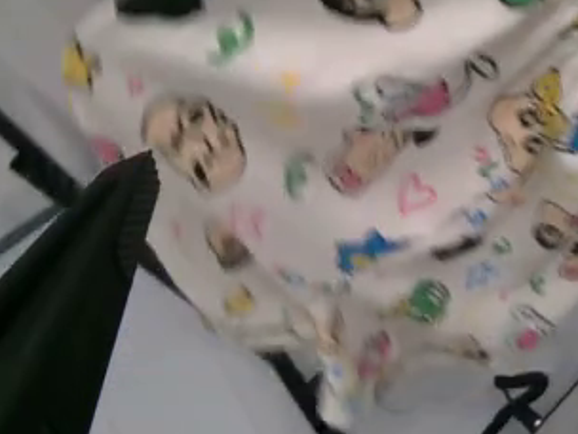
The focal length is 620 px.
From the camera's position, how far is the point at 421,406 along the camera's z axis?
111.6cm

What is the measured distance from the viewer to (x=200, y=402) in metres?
1.287

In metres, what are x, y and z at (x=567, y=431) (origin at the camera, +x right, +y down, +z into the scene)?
(0.361, 0.277, 0.777)

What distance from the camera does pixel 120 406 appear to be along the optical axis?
1.354 metres

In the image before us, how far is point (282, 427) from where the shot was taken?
47.02 inches

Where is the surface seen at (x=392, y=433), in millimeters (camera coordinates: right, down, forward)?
(189, 387, 1110)

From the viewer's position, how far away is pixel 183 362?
135.0cm

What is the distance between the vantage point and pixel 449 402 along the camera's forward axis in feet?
3.601

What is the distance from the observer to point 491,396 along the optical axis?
107.7cm

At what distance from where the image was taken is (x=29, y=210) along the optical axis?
169.0cm

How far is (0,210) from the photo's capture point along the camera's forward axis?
1.666 m
